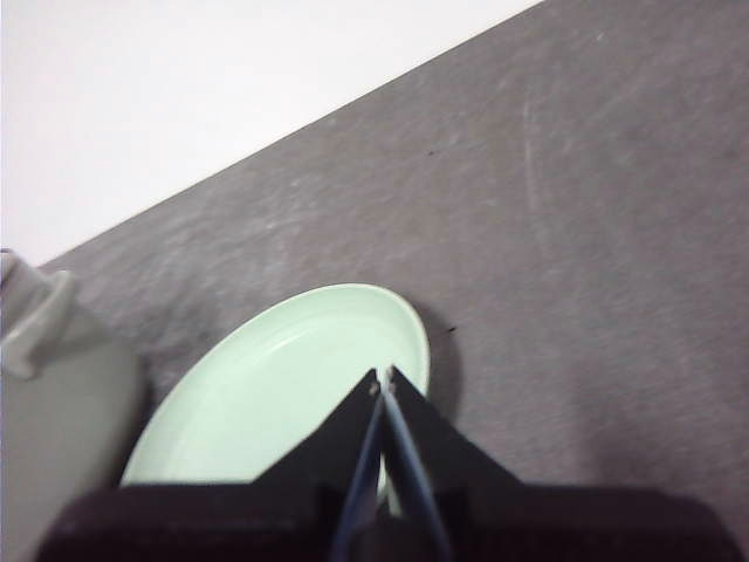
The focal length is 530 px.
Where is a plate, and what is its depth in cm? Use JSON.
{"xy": [263, 389], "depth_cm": 35.0}
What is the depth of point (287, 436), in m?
0.31
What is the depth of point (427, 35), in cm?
70.8
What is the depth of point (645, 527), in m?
0.05
